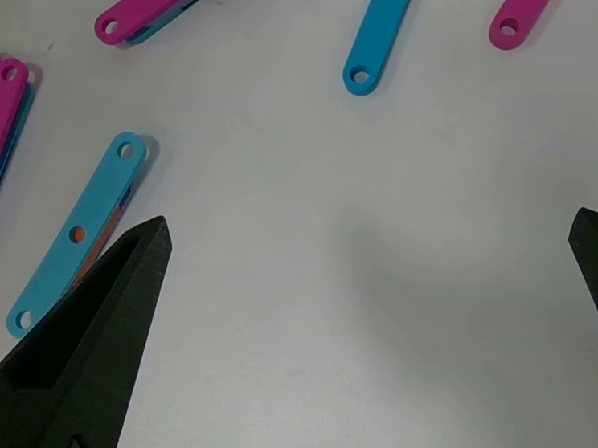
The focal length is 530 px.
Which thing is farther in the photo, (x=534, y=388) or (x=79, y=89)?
(x=79, y=89)

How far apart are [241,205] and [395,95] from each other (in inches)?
3.76

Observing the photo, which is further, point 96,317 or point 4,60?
point 4,60

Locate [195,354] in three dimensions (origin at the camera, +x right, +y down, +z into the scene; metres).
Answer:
(-0.050, 0.064, 0.257)

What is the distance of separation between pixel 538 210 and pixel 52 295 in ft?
0.790

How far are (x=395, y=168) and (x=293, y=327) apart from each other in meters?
0.092

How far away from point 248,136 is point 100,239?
0.093 meters

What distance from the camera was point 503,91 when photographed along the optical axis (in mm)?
252

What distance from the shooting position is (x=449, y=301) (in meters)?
0.235

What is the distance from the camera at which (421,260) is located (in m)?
0.243

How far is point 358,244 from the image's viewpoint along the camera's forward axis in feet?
0.823

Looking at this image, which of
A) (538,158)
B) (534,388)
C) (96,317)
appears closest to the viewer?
(96,317)

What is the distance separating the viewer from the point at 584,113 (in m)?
0.241

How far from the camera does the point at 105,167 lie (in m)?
0.278

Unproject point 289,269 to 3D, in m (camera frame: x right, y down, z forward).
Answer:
(-0.004, 0.022, 0.256)

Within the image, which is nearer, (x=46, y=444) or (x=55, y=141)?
(x=46, y=444)

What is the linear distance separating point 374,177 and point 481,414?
120mm

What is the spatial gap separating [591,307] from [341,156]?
0.136 metres

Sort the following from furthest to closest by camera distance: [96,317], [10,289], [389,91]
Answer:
[10,289]
[389,91]
[96,317]

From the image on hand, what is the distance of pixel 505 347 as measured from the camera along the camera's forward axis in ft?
0.738

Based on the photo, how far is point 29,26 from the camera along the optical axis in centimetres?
32.6

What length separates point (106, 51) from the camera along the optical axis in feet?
1.015

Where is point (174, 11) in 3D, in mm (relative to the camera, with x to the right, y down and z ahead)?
(-68, -117, 299)
